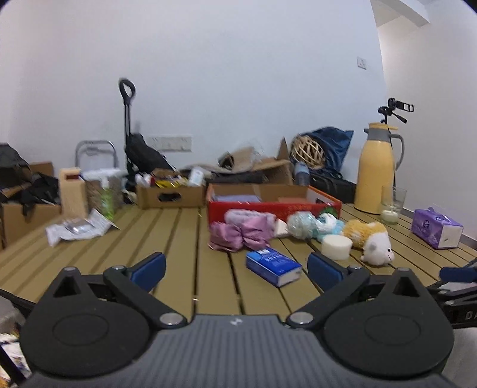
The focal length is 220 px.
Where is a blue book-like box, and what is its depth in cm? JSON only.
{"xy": [273, 267], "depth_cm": 30.8}
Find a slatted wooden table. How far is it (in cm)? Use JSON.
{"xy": [178, 235], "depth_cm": 47.7}
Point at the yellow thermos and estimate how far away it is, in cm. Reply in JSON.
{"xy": [377, 173], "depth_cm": 62.6}
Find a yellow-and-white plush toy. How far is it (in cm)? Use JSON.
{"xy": [371, 238], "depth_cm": 35.9}
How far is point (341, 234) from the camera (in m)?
0.420
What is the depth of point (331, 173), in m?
1.131
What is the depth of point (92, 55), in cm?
97.1
